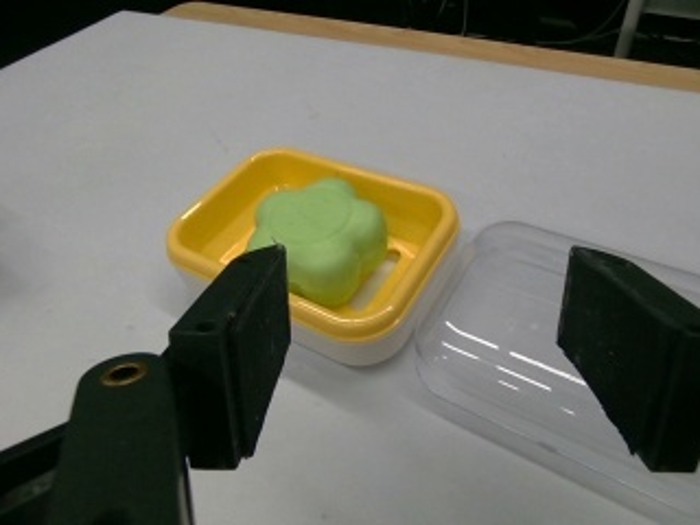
* **range offset the spot at (180, 49) behind the spot at (659, 331) (millimeters):** 420
* **the spot at (237, 160)–the spot at (180, 49) distance (millimeters):** 226
* **the spot at (462, 110) distance from the spot at (508, 99) (millimeters):** 36
* **camera-to-spot at (508, 99) distance (millimeters):** 347
* **measured depth of the spot at (690, 342) (millimeters):** 65
